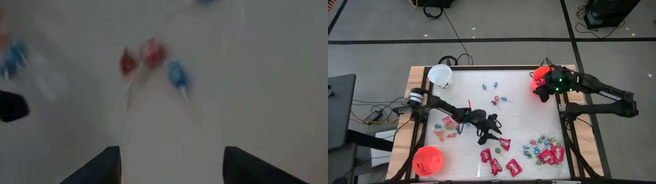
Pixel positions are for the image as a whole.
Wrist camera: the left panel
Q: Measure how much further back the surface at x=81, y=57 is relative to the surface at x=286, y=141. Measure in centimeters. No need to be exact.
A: 13 cm
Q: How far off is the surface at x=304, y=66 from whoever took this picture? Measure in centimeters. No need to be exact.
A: 33 cm
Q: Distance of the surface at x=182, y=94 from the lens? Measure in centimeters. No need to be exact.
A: 37 cm
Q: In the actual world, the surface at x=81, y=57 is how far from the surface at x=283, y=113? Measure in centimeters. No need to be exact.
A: 27 cm
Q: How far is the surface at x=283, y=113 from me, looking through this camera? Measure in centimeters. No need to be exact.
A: 32 cm
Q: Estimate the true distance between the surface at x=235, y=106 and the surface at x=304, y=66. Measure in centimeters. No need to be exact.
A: 8 cm
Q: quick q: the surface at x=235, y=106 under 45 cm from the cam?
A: yes
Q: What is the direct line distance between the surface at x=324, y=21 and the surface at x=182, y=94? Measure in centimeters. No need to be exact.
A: 17 cm
